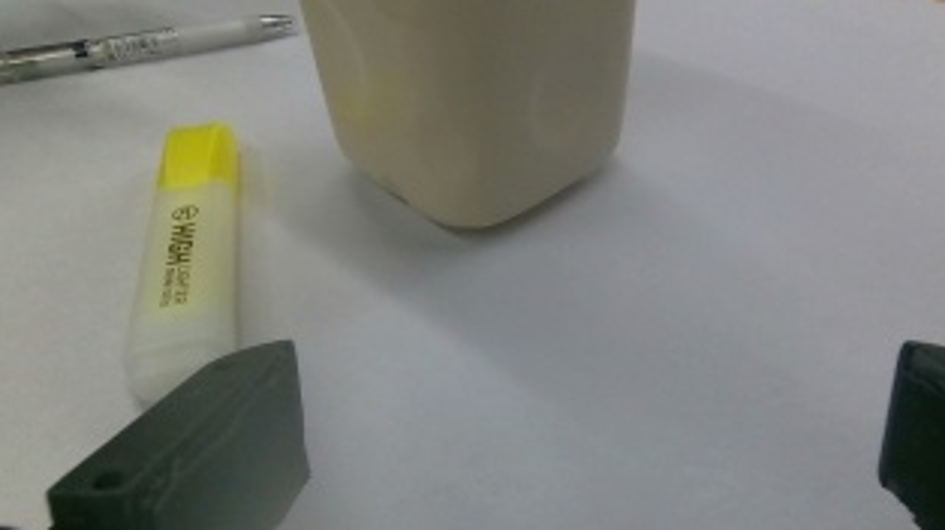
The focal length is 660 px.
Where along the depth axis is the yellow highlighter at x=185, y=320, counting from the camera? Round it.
0.16 m
